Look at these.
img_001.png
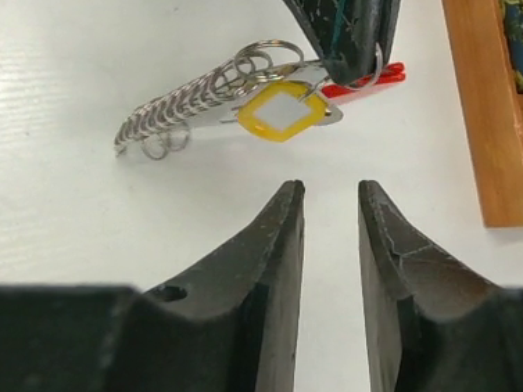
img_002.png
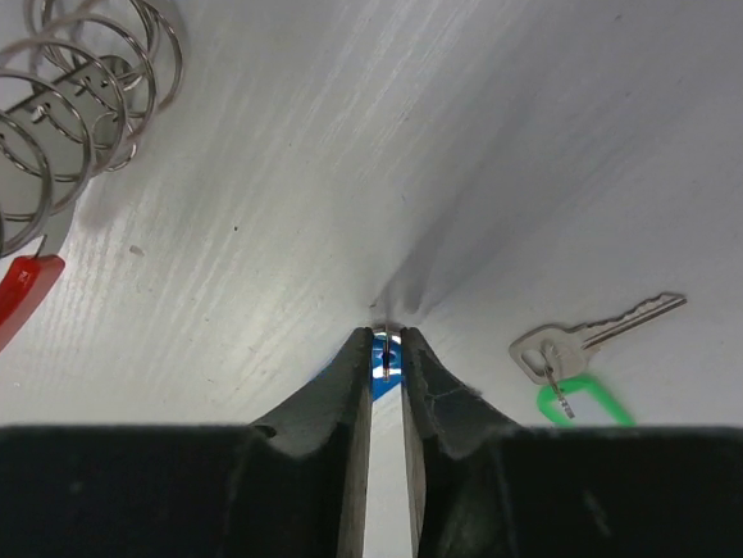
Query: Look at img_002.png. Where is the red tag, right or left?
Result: left
